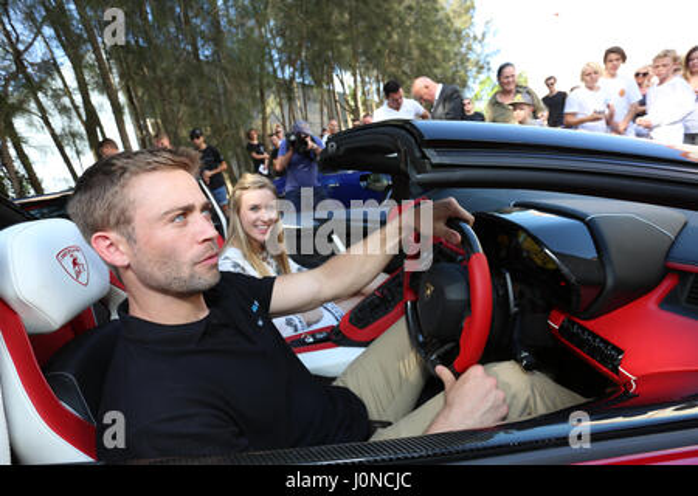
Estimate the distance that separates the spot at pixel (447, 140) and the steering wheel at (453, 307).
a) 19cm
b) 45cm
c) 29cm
b)
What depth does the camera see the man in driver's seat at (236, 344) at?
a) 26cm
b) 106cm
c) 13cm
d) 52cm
b)
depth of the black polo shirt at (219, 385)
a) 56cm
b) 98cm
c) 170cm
b)
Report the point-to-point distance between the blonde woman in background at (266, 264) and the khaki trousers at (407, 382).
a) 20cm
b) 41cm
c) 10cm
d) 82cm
d)
